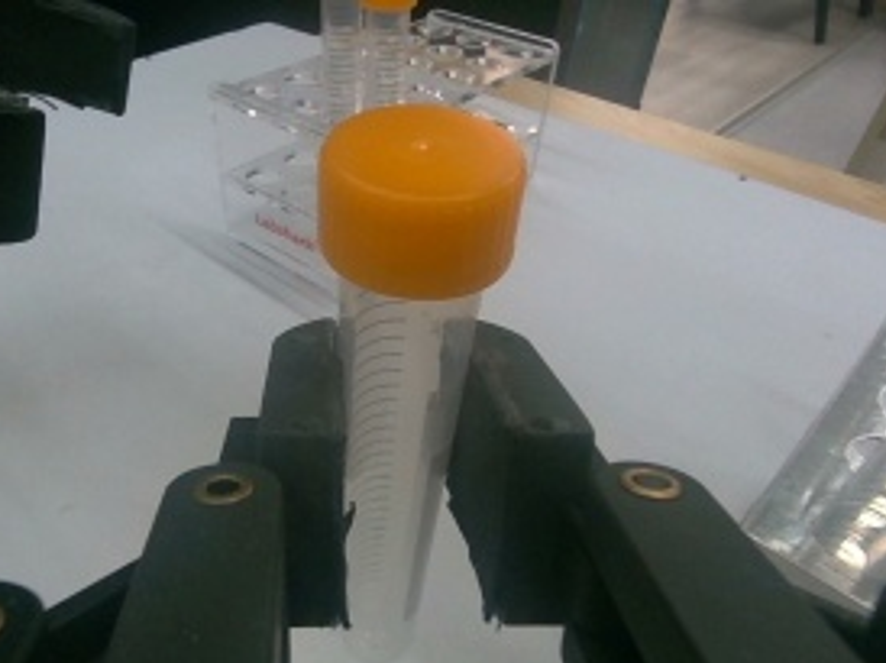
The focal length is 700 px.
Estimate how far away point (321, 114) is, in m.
0.280
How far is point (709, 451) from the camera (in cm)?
24.6
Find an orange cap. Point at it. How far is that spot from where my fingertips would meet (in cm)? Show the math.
Where the fingertips would meet: at (400, 441), depth ≈ 11.2 cm
Orange cap: at (421, 198), depth ≈ 5.8 cm
Forward = object depth − fingertip depth = 5.8 − 11.2 = -5.4 cm
Right of the fingertips ≈ -0.3 cm
Down from the fingertips ≈ -2.4 cm
Distance = √(forward² + right² + down²) = √((-5.4)² + (-0.3)² + (-2.4)²) = 5.9 cm
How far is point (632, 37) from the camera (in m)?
1.722
